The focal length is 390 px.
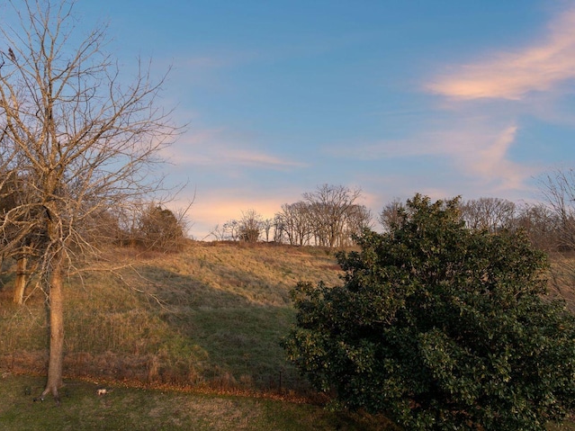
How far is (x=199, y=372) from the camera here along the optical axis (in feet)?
42.5

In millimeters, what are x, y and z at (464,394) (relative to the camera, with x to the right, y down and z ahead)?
(2707, 2736, 5986)

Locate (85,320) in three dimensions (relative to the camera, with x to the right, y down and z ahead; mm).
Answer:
(-8876, 4643, 17255)

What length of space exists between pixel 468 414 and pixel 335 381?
2.48 metres

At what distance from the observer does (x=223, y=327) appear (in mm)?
18183

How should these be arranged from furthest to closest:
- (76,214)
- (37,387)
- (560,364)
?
(37,387) > (76,214) > (560,364)

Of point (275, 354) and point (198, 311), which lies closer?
point (275, 354)

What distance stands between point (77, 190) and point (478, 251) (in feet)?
29.7

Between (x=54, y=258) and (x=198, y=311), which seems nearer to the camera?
(x=54, y=258)

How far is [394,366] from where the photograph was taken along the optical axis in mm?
6915

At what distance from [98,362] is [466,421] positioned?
36.5 feet

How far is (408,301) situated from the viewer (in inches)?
299

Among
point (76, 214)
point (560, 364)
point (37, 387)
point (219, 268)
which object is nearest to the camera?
point (560, 364)

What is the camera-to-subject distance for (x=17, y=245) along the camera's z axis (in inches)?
440

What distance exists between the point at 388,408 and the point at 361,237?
3.31 m

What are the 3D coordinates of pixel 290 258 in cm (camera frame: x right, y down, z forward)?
(31, 490, 4431)

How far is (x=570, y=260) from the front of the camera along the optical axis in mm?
15527

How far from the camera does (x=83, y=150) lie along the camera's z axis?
8.75 m

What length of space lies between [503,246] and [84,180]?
9.16 metres

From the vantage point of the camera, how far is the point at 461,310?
654cm

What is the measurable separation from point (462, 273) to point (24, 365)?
12.8 metres

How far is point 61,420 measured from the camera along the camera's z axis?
28.8 feet

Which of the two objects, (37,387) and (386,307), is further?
(37,387)
